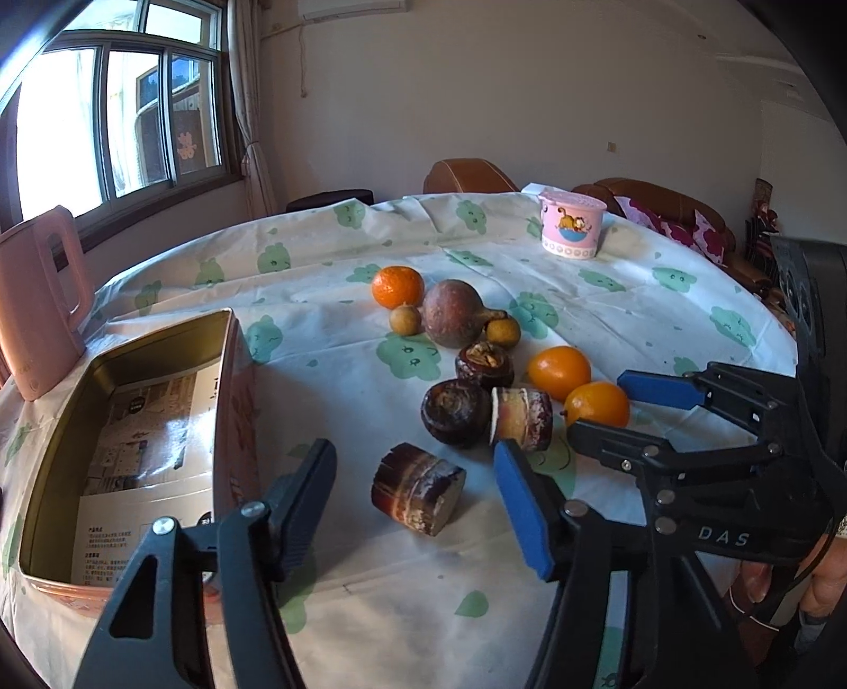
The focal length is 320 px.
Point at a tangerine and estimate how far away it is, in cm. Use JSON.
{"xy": [398, 285], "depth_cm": 26.6}
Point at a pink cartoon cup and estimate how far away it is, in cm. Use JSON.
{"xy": [571, 219], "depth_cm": 36.4}
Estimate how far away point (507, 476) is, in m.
0.099
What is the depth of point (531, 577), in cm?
10.7
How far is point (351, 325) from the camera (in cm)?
26.4
